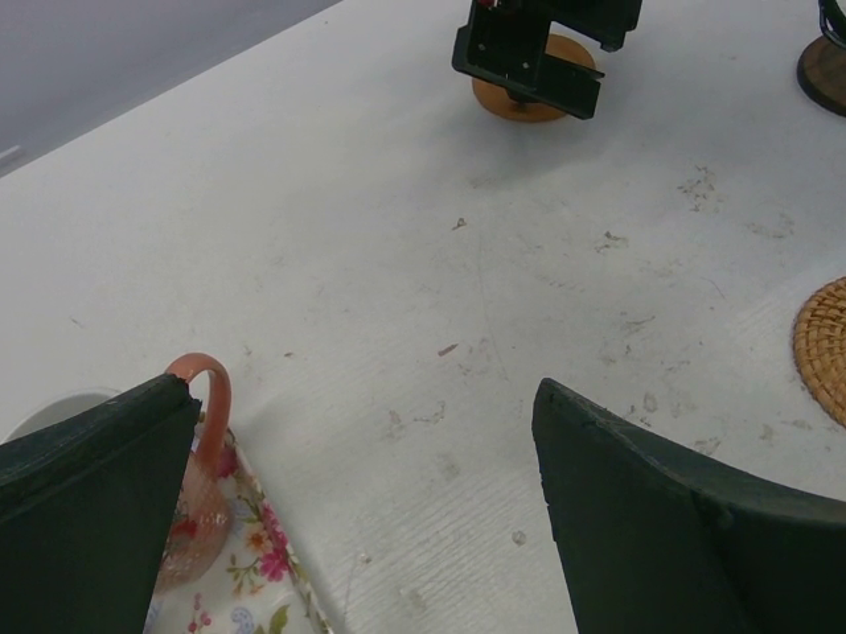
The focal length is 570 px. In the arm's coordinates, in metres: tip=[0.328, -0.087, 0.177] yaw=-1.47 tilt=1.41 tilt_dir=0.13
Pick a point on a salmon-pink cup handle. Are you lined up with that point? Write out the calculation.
Salmon-pink cup handle: at (192, 363)
Going straight down, the gripper lands at: (423, 520)
Offset right in the picture: about -0.099 m
Offset up in the picture: about 0.057 m
Picture right, in the arm's axes = (cos(yaw), sin(yaw)) = (cos(-1.47), sin(-1.47)) = (0.101, -0.995)
Picture up, in the arm's axes = (-sin(yaw), cos(yaw)) = (0.995, 0.101)
Move = offset right * picture right + offset up * picture up = -0.099 * (0.101, -0.995) + 0.057 * (0.995, 0.101) = (0.047, 0.104) m
Target = tip + move = (0.328, -0.087) + (0.047, 0.104) = (0.375, 0.017) m
Length of the move = sqrt(0.047^2 + 0.104^2) = 0.114 m
Lined up (within 0.02 m)? 0.114 >= 0.02, so no
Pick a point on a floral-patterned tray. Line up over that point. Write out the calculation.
Floral-patterned tray: at (250, 597)
Going straight down, the gripper lands at: (423, 520)
Offset right in the picture: about -0.088 m
Offset up in the picture: about -0.036 m
Picture right, in the arm's axes = (cos(yaw), sin(yaw)) = (cos(-1.47), sin(-1.47)) = (0.101, -0.995)
Picture up, in the arm's axes = (-sin(yaw), cos(yaw)) = (0.995, 0.101)
Move = offset right * picture right + offset up * picture up = -0.088 * (0.101, -0.995) + (-0.036) * (0.995, 0.101) = (-0.045, 0.084) m
Target = tip + move = (0.328, -0.087) + (-0.045, 0.084) = (0.283, -0.003) m
Length of the move = sqrt((-0.045)^2 + 0.084^2) = 0.095 m
Lined up to begin with (within 0.02 m)? 0.095 >= 0.02, so no
